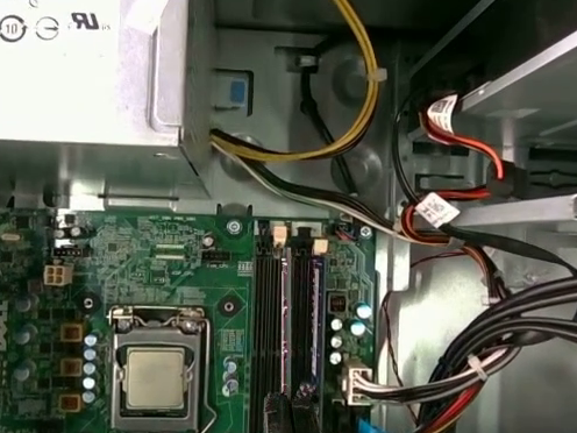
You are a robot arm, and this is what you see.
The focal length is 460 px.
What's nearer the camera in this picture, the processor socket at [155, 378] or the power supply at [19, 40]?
Pretty sure it's the power supply.
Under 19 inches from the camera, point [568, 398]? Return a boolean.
true
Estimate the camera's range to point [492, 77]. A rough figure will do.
Looks like 19 centimeters.
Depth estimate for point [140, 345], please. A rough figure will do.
About 24 centimeters.
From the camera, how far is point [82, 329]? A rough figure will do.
Around 23 centimeters.
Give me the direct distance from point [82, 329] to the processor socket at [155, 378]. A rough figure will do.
My estimate is 5 centimeters.
